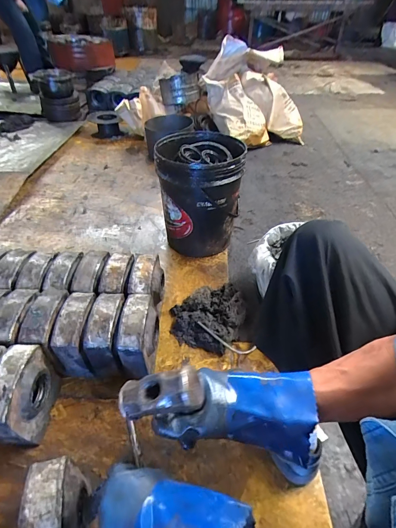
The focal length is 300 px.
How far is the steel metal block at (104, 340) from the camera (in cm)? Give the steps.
Edge pixels: (105, 293), (100, 377)
Real span ≈ 22.4 cm
Span in pixels = √((105 − 100)² + (377 − 293)²) = 84 px
Distance from the camera = focal length × real span ÷ span in pixels = 300 × 22.4 ÷ 84 = 80.0 cm
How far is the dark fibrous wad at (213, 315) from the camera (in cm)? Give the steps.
Edge pixels: (170, 314), (245, 314)
Real span ≈ 23.4 cm
Span in pixels = 245 − 170 = 75 px
Distance from the camera = focal length × real span ÷ span in pixels = 300 × 23.4 ÷ 75 = 93.6 cm
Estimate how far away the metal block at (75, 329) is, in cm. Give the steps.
Edge pixels: (73, 292), (71, 376)
Real span ≈ 22.4 cm
Span in pixels = √((73 − 71)² + (376 − 292)²) = 84 px
Distance from the camera = focal length × real span ÷ span in pixels = 300 × 22.4 ÷ 84 = 80.0 cm
